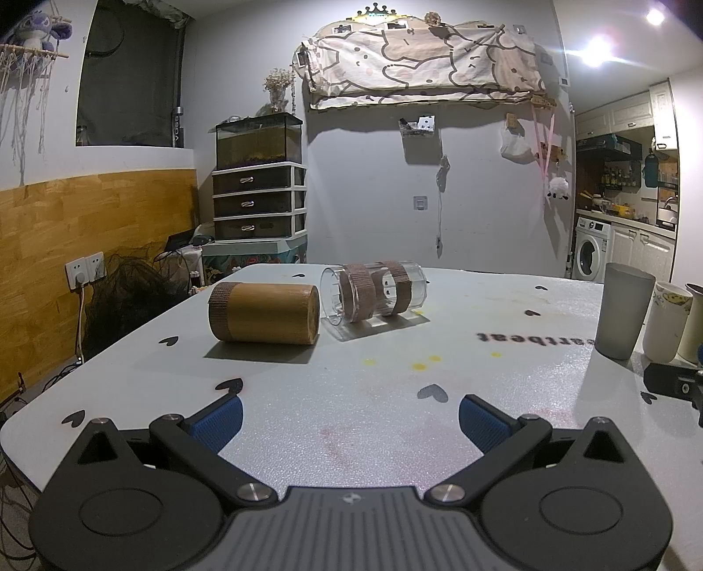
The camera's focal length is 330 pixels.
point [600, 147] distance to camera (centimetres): 202.5
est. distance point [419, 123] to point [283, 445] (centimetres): 122.6
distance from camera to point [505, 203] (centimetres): 114.2
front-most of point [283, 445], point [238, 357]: point [283, 445]
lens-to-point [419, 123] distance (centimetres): 106.5
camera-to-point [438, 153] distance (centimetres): 112.4
